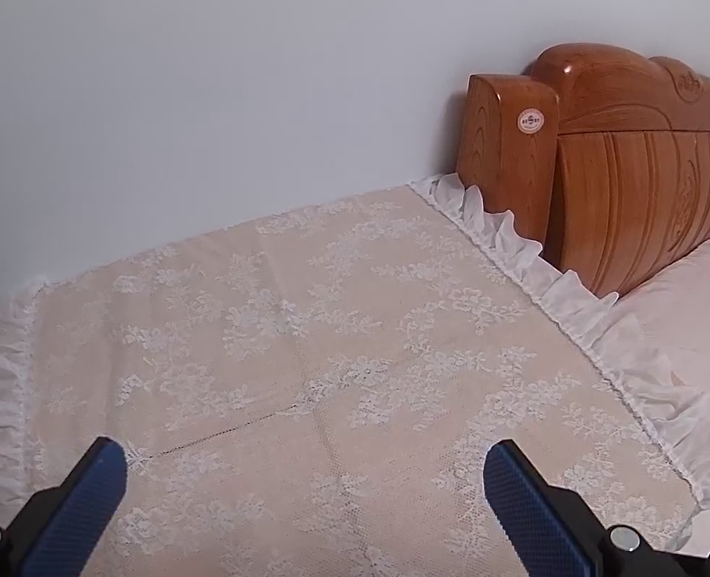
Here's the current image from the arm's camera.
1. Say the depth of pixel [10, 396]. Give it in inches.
13.5 in
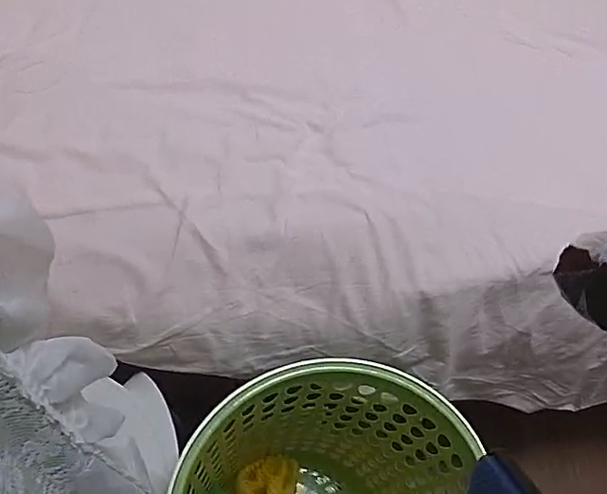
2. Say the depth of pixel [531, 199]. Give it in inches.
24.4 in
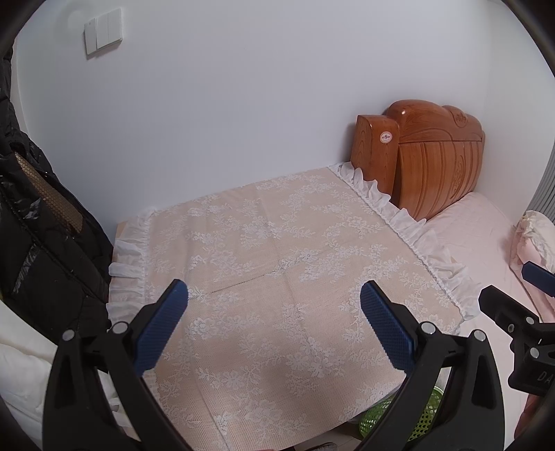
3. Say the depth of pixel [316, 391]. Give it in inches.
9.2 in
